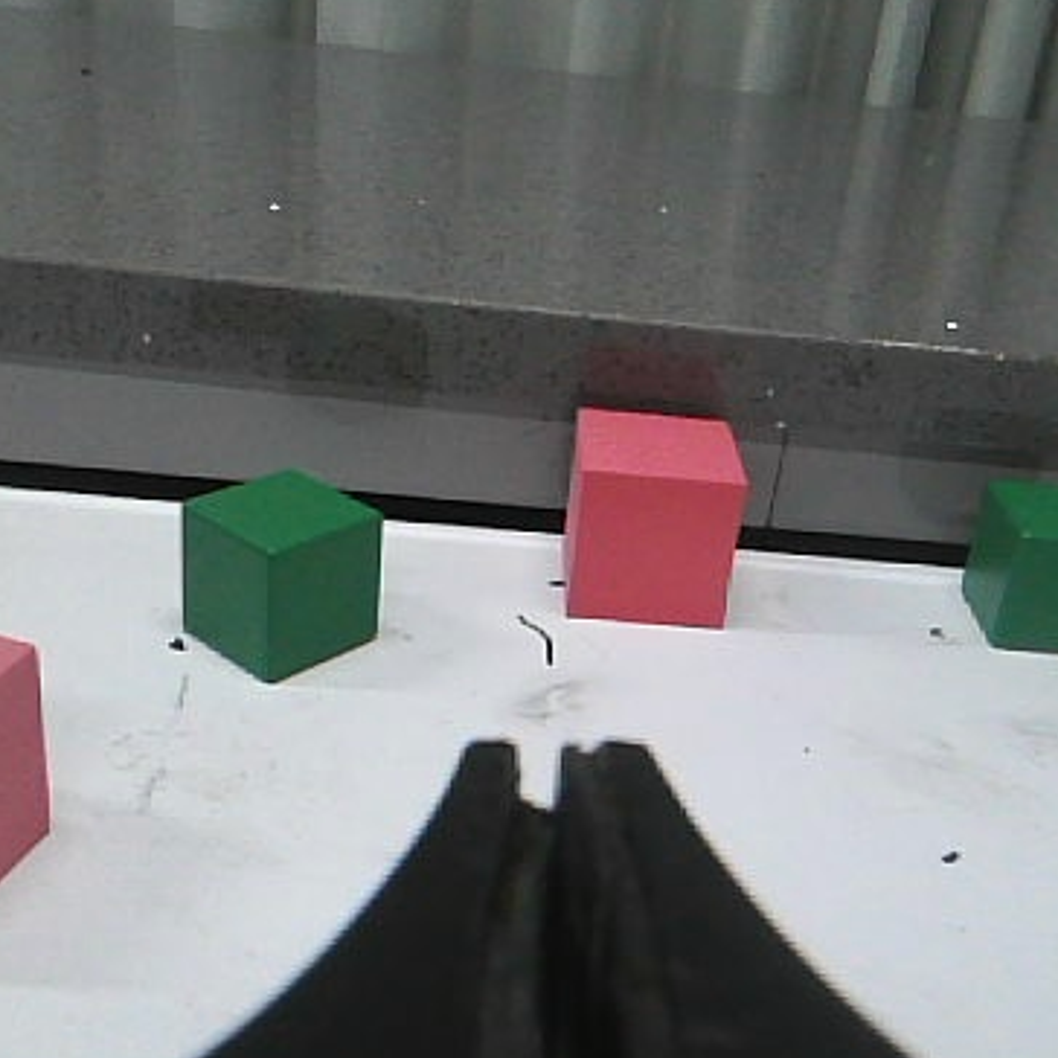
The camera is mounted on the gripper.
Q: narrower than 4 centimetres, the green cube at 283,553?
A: no
